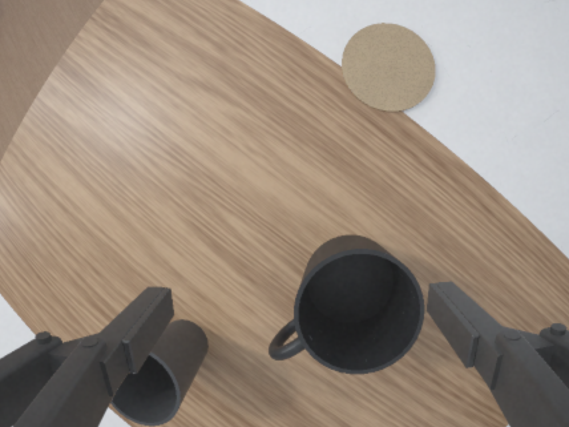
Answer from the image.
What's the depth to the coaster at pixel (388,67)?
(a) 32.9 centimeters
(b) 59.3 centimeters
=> (a)
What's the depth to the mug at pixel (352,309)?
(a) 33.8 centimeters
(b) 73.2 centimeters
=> (a)
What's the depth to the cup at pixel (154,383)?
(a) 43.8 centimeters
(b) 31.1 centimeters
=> (b)
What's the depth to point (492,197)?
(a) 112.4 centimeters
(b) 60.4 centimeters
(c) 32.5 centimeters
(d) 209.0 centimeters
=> (c)
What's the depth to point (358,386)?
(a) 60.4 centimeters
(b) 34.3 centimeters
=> (b)
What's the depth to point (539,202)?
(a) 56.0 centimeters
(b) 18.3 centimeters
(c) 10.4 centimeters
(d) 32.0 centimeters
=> (d)
